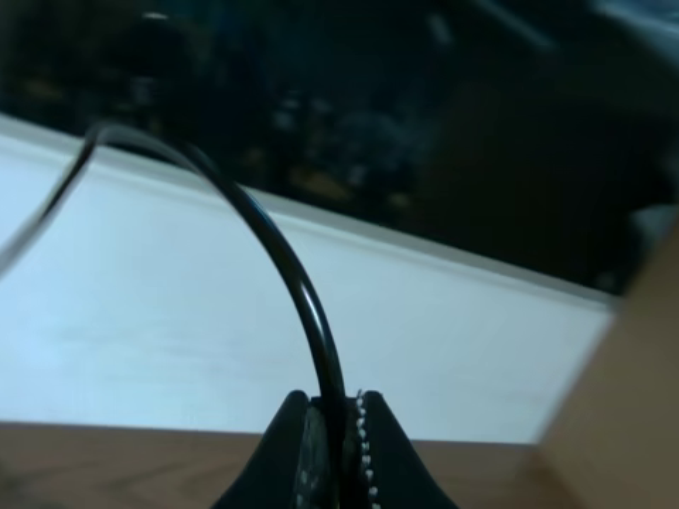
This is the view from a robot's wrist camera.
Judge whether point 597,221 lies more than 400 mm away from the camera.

yep

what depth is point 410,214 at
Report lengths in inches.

About 29.3 in.

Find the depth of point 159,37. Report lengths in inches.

I'd estimate 21.6 in.

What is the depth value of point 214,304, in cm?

The depth is 61.7 cm.

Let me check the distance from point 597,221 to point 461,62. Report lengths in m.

About 0.447 m, straight-line.

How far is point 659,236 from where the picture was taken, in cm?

90.1 cm from the camera.

